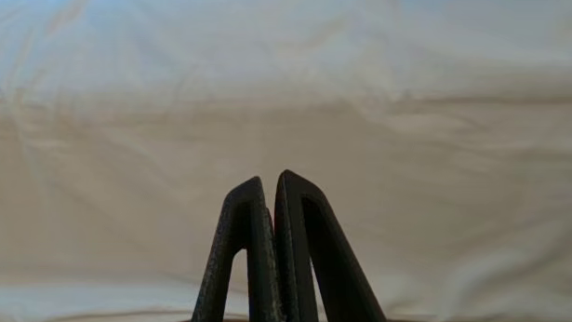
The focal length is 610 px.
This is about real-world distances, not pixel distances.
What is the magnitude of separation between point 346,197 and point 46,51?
29.5cm

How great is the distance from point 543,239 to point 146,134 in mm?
339

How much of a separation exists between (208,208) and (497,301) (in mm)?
265

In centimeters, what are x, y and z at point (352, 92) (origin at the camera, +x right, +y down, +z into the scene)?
(4.8, -5.1, 48.6)

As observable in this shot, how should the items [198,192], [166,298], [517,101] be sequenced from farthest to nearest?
[166,298], [198,192], [517,101]

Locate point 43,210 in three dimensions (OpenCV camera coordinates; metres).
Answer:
(-0.236, 0.048, 0.566)

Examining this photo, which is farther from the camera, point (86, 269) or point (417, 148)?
point (86, 269)

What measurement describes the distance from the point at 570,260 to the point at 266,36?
31.2 cm

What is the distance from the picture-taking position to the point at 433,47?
48.7cm

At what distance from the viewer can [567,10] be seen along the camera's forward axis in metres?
0.491

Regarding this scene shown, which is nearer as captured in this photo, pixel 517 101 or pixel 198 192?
pixel 517 101

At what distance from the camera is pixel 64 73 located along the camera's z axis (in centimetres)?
52.0

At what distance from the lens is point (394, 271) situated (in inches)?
21.57

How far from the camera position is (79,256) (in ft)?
1.921

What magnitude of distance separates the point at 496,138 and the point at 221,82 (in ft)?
0.708

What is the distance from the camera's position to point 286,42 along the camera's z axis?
0.509 meters

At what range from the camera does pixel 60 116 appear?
51.7 cm

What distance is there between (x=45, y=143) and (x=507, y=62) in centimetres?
38.3

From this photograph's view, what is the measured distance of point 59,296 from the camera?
0.600 m

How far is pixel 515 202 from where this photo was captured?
508 mm

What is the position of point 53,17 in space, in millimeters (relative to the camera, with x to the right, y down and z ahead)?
(-223, -137, 577)

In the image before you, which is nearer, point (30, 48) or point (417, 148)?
point (417, 148)

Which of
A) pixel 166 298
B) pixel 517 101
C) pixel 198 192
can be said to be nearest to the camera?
pixel 517 101
